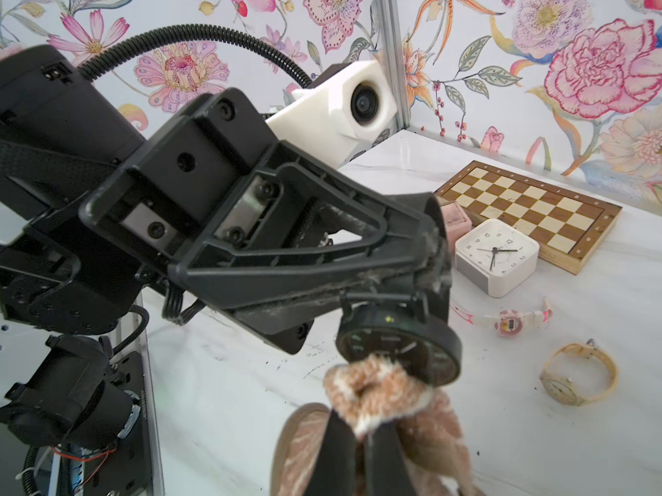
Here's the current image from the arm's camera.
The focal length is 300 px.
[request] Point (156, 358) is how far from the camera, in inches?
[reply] 19.6 inches or so.
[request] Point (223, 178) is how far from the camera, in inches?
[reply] 4.5 inches or so.
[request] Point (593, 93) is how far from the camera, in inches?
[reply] 16.9 inches or so.
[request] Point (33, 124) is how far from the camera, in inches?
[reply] 5.0 inches or so.
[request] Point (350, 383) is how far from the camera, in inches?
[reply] 3.3 inches or so.
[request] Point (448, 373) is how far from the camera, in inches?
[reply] 3.4 inches or so.
